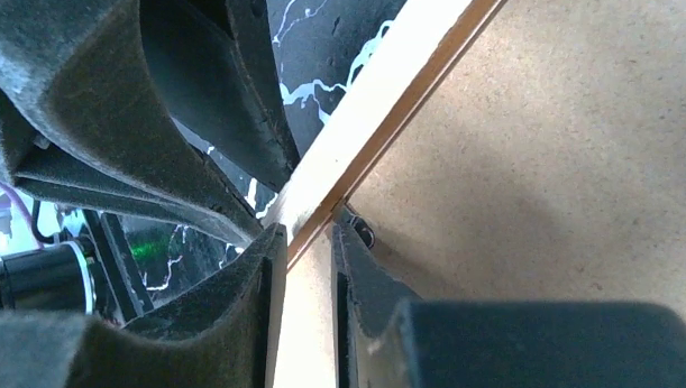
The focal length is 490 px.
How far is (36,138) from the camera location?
108mm

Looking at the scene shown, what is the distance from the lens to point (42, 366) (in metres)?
0.033

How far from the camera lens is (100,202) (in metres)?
0.128

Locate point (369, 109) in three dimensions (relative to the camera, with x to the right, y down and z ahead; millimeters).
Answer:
(7, -23, 129)

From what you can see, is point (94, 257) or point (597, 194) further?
point (94, 257)

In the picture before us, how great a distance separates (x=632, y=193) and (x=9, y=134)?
0.121 metres

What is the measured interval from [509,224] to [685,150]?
0.038m

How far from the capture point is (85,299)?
0.351 metres

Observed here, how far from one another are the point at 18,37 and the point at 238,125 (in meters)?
0.080

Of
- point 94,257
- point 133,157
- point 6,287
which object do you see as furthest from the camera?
point 94,257

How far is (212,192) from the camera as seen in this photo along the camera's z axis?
0.125m

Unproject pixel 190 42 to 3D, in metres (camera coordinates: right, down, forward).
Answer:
(-0.035, -0.035, 0.109)

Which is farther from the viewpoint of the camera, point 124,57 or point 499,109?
point 499,109

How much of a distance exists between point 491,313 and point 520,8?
0.090m

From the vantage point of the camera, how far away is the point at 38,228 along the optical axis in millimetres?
456

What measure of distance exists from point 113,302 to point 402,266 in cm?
27.9

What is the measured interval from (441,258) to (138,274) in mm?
247

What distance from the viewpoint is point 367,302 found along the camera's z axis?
0.084 metres

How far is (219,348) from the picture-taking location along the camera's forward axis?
0.069 meters

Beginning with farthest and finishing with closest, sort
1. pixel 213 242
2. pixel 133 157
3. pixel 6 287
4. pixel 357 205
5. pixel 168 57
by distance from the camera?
pixel 6 287 → pixel 213 242 → pixel 357 205 → pixel 168 57 → pixel 133 157

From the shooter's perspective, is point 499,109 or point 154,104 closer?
point 154,104

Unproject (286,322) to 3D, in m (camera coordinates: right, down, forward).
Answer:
(-0.021, 0.049, 0.186)

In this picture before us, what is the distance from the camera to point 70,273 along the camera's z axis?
0.347 m
